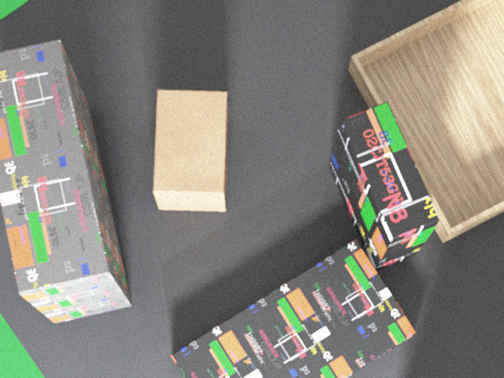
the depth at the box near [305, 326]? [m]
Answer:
1.33
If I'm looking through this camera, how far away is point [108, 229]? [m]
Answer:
1.27
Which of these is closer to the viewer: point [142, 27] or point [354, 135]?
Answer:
point [354, 135]
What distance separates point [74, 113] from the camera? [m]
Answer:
1.18
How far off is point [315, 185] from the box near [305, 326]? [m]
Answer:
0.13
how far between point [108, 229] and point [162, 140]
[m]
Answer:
0.09
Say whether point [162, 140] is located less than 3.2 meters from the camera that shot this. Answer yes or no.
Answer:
yes
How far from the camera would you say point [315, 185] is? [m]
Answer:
1.39
